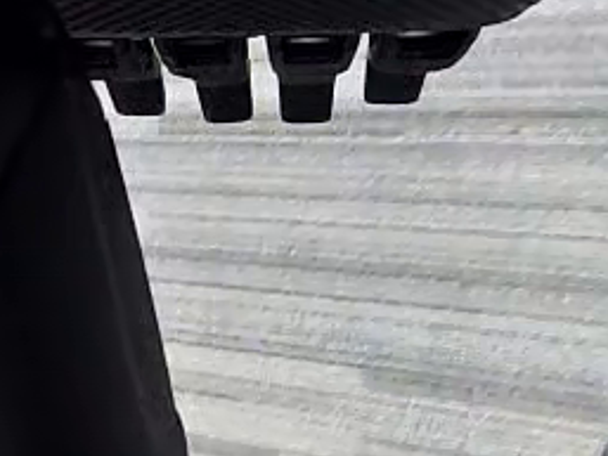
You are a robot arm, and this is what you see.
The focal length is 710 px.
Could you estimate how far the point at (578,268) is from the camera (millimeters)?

~585 millimeters

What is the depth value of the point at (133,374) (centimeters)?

~6.4 centimeters

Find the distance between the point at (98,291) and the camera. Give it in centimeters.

~5.9 centimeters

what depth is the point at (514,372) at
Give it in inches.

~23.1 inches

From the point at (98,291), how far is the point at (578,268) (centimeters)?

~57.5 centimeters

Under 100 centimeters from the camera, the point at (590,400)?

yes

